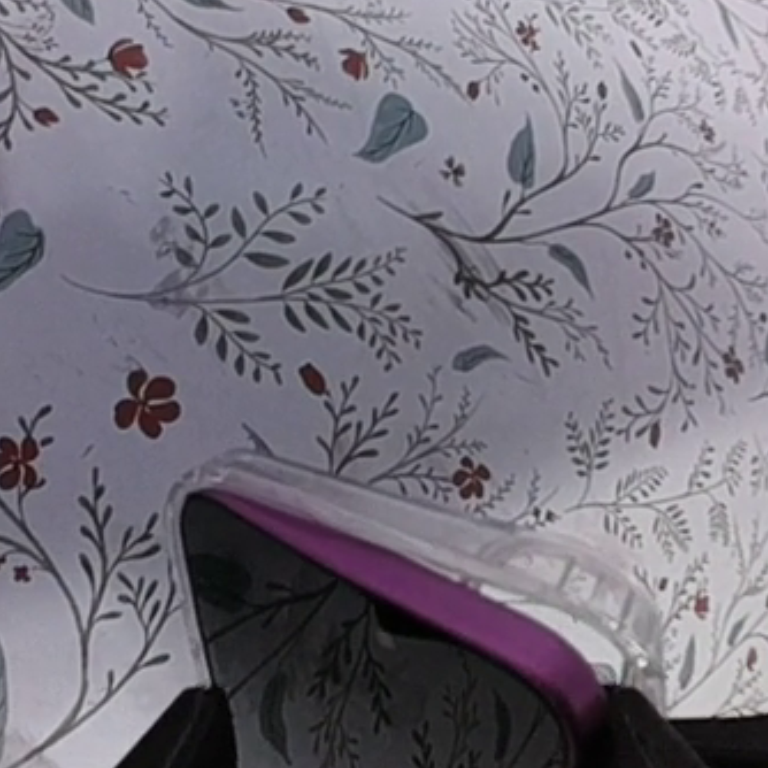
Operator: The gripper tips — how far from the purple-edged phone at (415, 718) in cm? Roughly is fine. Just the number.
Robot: 1
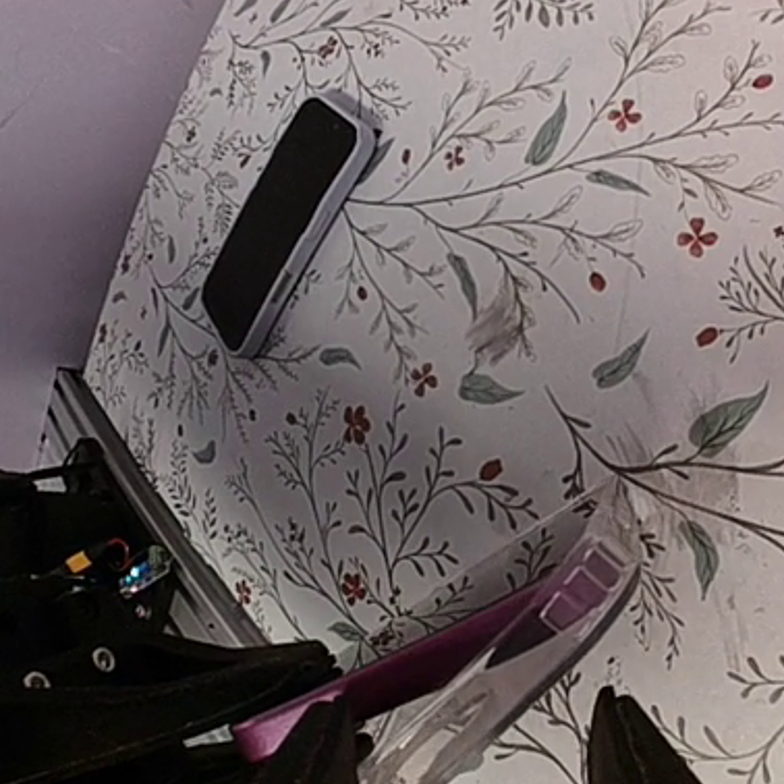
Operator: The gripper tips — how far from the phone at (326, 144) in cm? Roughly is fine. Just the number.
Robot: 33
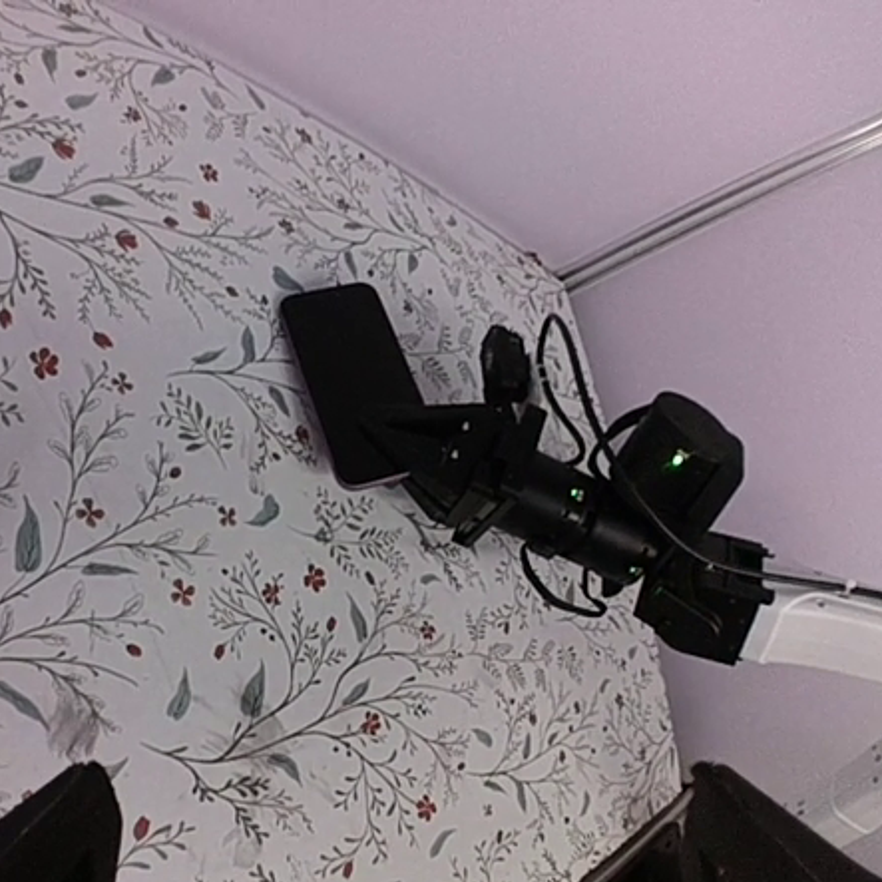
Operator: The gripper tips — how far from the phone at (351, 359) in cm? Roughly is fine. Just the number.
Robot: 38
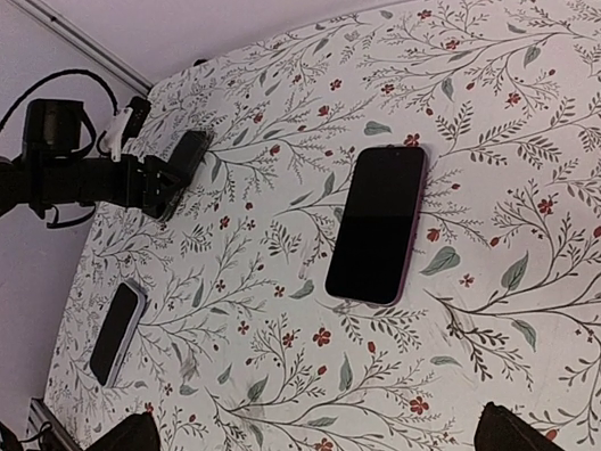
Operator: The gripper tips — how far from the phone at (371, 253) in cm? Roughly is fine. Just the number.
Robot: 24
